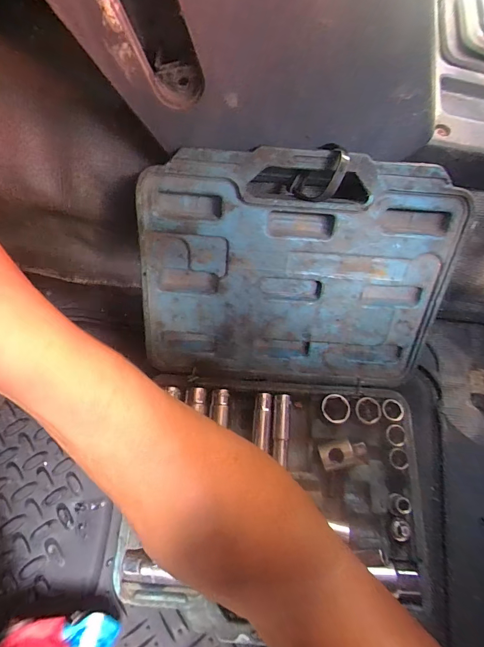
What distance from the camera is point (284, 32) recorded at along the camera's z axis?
186 millimetres

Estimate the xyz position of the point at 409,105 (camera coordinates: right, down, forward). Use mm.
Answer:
(106, -139, 227)

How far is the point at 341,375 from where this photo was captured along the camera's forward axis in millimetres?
340

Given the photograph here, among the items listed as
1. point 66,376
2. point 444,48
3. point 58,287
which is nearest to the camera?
point 66,376

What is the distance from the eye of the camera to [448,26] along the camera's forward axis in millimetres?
305

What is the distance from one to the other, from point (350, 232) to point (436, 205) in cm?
6.3

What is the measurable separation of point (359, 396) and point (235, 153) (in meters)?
0.230

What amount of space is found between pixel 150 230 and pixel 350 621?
27.5 cm

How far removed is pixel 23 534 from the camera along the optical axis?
0.318 metres

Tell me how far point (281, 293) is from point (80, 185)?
192 millimetres

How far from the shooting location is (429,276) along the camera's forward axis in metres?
0.293

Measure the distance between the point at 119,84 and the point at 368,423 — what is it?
316 millimetres

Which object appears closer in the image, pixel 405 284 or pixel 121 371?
pixel 121 371

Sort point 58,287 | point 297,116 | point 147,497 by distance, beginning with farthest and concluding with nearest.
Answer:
1. point 58,287
2. point 297,116
3. point 147,497

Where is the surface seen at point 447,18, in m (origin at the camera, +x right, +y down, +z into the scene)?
(0.179, -0.265, 0.310)

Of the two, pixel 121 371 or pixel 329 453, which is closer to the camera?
pixel 121 371

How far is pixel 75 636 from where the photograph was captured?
266 mm

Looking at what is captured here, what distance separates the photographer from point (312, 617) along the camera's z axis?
20.0 cm

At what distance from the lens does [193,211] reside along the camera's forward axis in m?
0.281

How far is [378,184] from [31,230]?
0.317 m

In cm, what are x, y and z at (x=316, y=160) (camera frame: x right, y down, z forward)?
(5.0, -10.9, 24.1)

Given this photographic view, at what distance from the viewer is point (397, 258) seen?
0.283 meters
